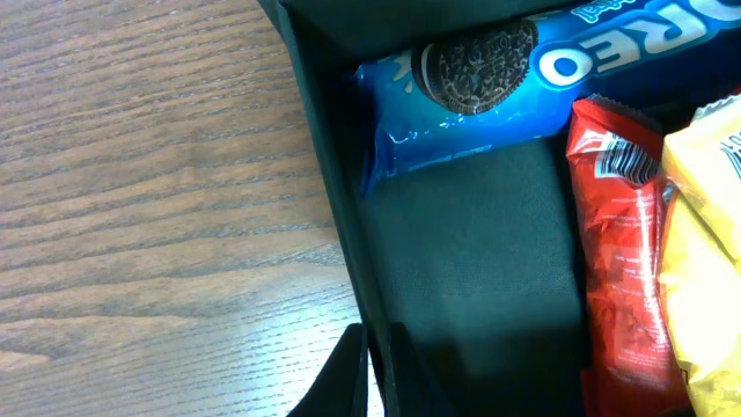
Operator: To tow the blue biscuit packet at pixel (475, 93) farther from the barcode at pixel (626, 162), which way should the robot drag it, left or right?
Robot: Left.
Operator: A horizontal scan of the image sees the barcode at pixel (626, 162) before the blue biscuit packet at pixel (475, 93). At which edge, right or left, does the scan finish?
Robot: Left.
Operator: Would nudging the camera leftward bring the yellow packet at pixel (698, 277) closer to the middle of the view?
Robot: No.
